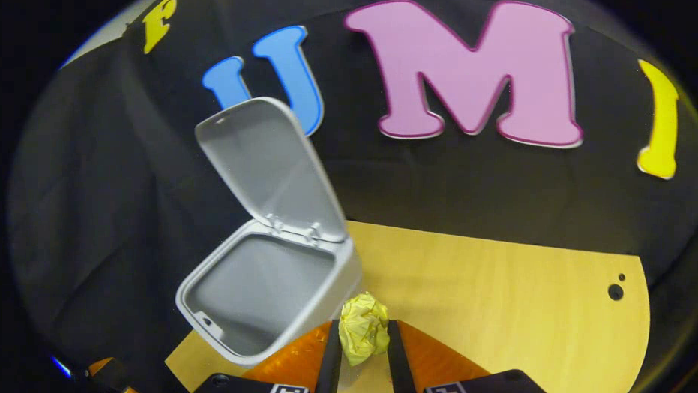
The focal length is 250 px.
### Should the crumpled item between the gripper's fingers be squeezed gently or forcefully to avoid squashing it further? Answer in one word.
Gently

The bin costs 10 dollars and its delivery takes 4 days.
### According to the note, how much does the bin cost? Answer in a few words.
10 dollars

### What's the straight distance from the wooden table near (x=507, y=301) over to pixel (x=268, y=130)? Measure in cm. Roughly is fine. Digits only.
55

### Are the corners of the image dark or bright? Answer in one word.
Dark

### How far is the yellow crumpled paper near (x=365, y=335) located from the open bin near (x=268, y=290)? Measure in cm. Roughly is fine. Digits only.
35

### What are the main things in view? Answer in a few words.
Crumpled paper, open bin, wooden surface, colourful letters, gripper

